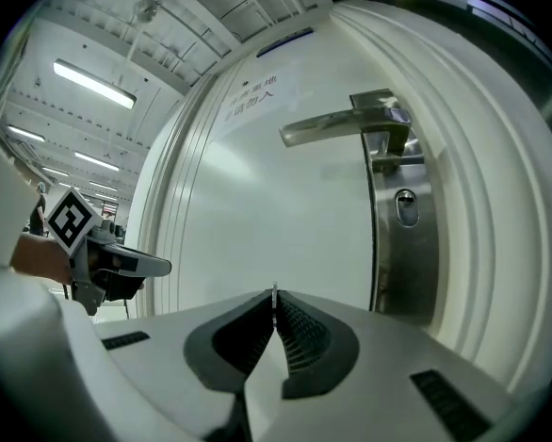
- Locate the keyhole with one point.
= 404,207
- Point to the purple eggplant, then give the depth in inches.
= can't see any purple eggplant
